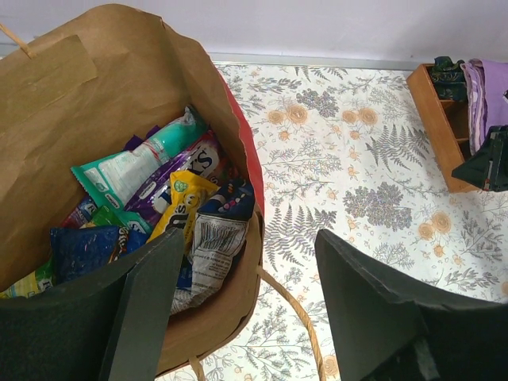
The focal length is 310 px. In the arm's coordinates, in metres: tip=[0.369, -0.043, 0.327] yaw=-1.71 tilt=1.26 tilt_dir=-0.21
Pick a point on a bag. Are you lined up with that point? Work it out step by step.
Bag: at (113, 75)
Where the gripper would land if it went straight down: (216, 272)
Gap right in the image ≈ -0.115 m
Gap up in the image ≈ 0.186 m
Image right, in the arm's axes = (cos(yaw), sin(yaw)) = (cos(-1.71), sin(-1.71)) = (-0.139, -0.990)
Image up, in the arm's axes = (-sin(yaw), cos(yaw)) = (0.990, -0.139)
Move = gap right × image right + gap up × image up = -0.115 × (-0.139, -0.990) + 0.186 × (0.990, -0.139) = (0.200, 0.088) m
Goal = tip + move = (0.369, -0.043) + (0.200, 0.088) = (0.569, 0.045) m
Length of the move = √(0.200² + 0.088²) = 0.219 m
Lined up (within 0.02 m)? 0.219 ≥ 0.02, so no
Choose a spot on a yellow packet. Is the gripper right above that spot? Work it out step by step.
Yellow packet: at (191, 190)
Where the gripper would land if it went straight down: (216, 272)
Gap right in the image ≈ -0.029 m
Gap up in the image ≈ 0.090 m
Image right, in the arm's axes = (cos(yaw), sin(yaw)) = (cos(-1.71), sin(-1.71)) = (-0.139, -0.990)
Image up, in the arm's axes = (-sin(yaw), cos(yaw)) = (0.990, -0.139)
Move = gap right × image right + gap up × image up = -0.029 × (-0.139, -0.990) + 0.090 × (0.990, -0.139) = (0.093, 0.016) m
Goal = tip + move = (0.369, -0.043) + (0.093, 0.016) = (0.462, -0.027) m
Length of the move = √(0.093² + 0.016²) = 0.094 m
Lined up (within 0.02 m)? 0.094 ≥ 0.02, so no
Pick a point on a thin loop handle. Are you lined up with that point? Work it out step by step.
Thin loop handle: at (21, 44)
Where the gripper would land if it went straight down: (216, 272)
Gap right in the image ≈ -0.165 m
Gap up in the image ≈ 0.157 m
Image right, in the arm's axes = (cos(yaw), sin(yaw)) = (cos(-1.71), sin(-1.71)) = (-0.139, -0.990)
Image up, in the arm's axes = (-sin(yaw), cos(yaw)) = (0.990, -0.139)
Move = gap right × image right + gap up × image up = -0.165 × (-0.139, -0.990) + 0.157 × (0.990, -0.139) = (0.178, 0.142) m
Goal = tip + move = (0.369, -0.043) + (0.178, 0.142) = (0.547, 0.099) m
Length of the move = √(0.178² + 0.142²) = 0.228 m
Lined up (within 0.02 m)? 0.228 ≥ 0.02, so no
